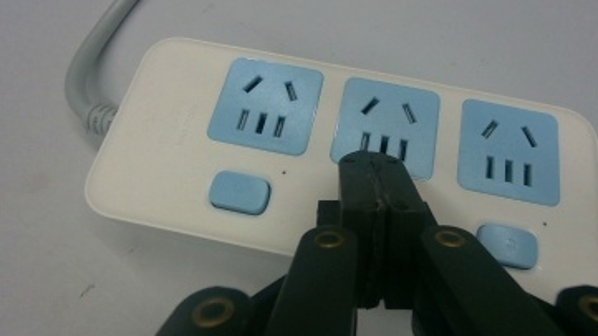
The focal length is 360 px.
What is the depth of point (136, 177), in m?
0.115
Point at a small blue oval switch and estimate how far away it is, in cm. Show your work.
Location: (239, 191)
Edges: (210, 186), (267, 198)
Apparent size = √((267 - 210)² + (198 - 186)²) = 58 px
Actual size ≈ 1.8 cm
Depth = focal length · actual size / apparent size = 360 · 1.8 / 58 = 11.2 cm
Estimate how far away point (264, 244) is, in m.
0.108
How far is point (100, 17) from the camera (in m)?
0.173
